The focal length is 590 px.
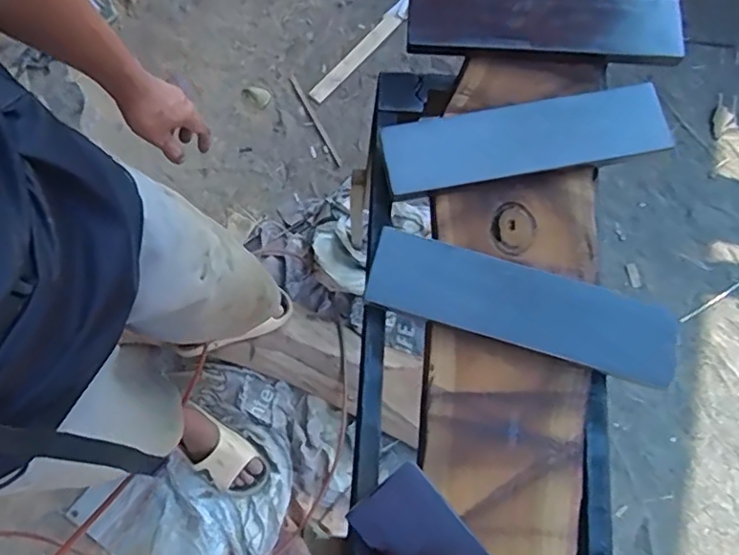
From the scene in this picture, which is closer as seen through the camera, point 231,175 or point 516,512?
point 516,512

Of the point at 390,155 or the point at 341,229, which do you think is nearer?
the point at 390,155

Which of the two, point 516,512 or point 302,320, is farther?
point 302,320

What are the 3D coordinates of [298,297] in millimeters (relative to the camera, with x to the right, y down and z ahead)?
(-165, 45, 1376)

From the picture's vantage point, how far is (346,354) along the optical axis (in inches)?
52.08

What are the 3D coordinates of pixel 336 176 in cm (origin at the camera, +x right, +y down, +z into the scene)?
(-8.4, -25.2, 148.5)

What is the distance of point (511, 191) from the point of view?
63.8 cm

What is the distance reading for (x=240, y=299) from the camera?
756 mm

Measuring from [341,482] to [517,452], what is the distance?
2.601ft

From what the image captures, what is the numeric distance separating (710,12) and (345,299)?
4.003 feet

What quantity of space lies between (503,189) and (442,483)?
306 mm

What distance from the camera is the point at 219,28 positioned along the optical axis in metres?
1.547

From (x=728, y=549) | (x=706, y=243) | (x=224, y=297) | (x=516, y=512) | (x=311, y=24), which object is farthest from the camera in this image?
(x=311, y=24)

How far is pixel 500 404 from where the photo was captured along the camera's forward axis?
58.3cm

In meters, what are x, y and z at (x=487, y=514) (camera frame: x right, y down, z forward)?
(0.110, 0.221, 0.558)

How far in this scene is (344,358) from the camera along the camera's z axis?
1.321 m

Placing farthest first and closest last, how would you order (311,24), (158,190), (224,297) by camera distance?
1. (311,24)
2. (224,297)
3. (158,190)

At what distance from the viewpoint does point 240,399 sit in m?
1.321

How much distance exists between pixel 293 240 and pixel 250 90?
42.1cm

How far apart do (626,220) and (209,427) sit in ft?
3.546

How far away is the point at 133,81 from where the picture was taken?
0.612 m

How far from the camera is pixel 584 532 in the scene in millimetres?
564

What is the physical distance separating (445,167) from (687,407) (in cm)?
101.3
